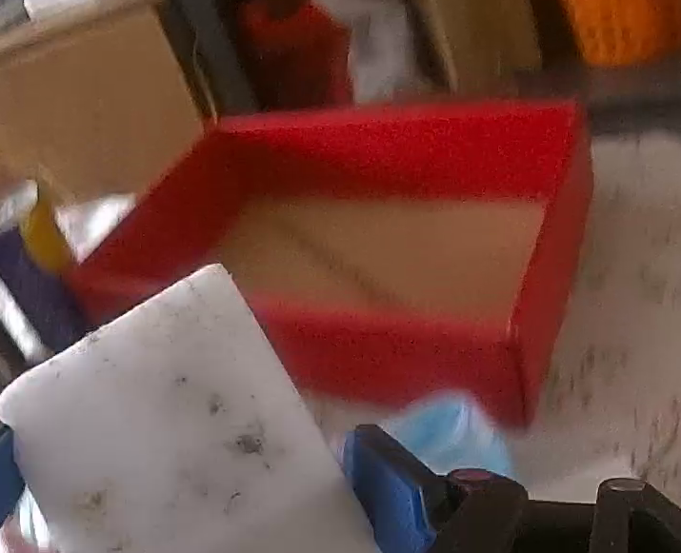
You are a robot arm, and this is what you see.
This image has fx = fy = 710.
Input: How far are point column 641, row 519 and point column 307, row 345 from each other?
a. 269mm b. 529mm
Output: a.
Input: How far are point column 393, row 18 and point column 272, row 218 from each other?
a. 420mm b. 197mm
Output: a.
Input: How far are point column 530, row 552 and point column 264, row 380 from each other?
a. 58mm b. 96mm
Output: a.
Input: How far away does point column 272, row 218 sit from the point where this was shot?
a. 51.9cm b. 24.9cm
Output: a.
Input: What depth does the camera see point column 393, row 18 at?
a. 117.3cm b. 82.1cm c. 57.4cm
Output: b.
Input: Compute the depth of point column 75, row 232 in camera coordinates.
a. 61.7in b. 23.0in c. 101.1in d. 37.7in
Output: b.
